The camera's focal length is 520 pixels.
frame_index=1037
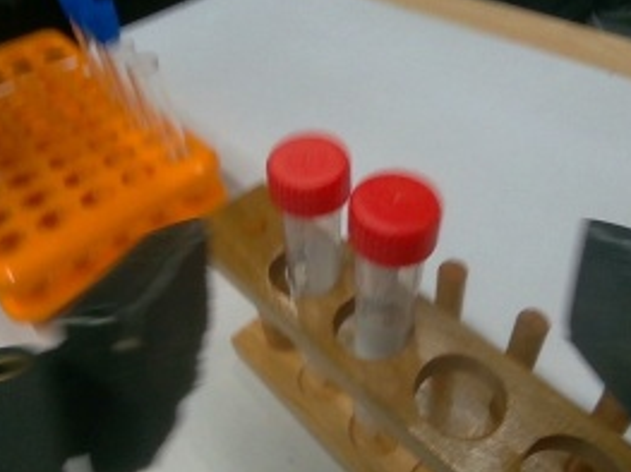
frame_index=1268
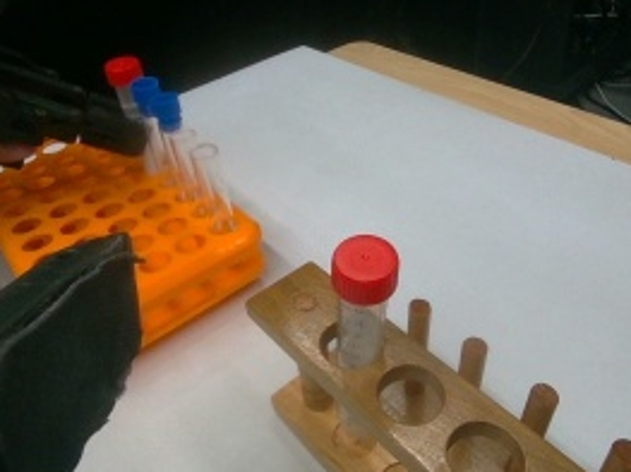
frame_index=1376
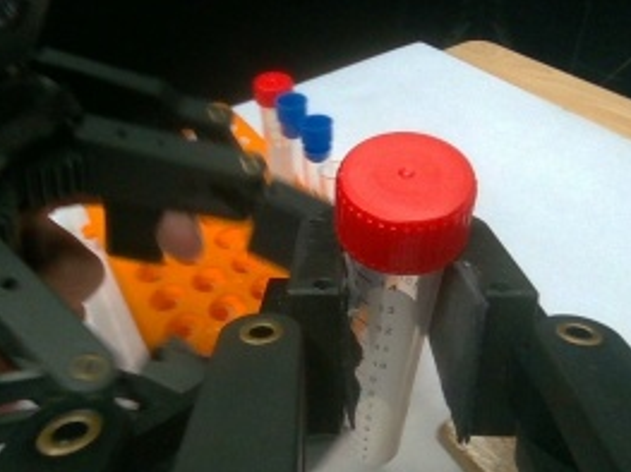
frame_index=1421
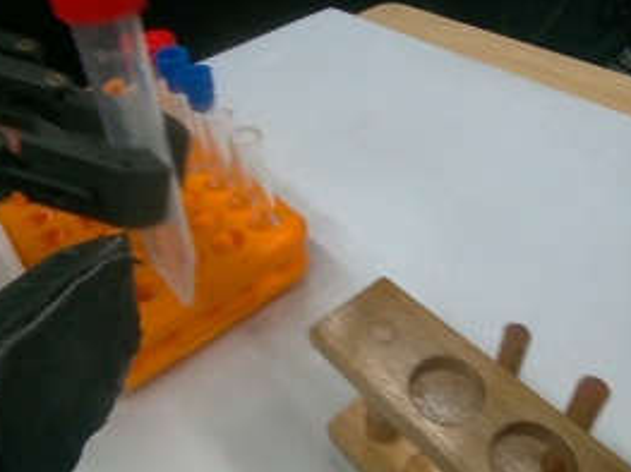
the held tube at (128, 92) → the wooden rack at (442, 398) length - 12 centimetres
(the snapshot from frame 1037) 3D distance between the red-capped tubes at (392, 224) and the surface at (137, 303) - 6 centimetres
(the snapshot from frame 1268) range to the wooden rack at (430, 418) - 18 centimetres
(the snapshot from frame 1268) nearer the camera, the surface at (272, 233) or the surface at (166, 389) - the surface at (166, 389)
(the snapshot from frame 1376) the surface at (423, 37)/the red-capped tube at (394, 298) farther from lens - the surface at (423, 37)
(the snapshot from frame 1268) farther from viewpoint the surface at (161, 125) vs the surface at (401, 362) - the surface at (161, 125)
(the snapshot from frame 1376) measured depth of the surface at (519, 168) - 40 centimetres
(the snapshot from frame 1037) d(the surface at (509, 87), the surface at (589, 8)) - 168 centimetres
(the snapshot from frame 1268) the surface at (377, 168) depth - 43 centimetres
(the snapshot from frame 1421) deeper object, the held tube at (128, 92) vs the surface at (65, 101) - the surface at (65, 101)
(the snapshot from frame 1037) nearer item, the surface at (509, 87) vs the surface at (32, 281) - the surface at (32, 281)
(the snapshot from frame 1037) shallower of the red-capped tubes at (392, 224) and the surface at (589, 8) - the red-capped tubes at (392, 224)
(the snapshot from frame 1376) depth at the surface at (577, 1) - 137 centimetres
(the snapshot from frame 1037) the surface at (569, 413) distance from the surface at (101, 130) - 28 centimetres
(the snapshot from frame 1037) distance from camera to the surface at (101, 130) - 30 centimetres
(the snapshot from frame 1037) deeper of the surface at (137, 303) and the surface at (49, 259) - the surface at (49, 259)
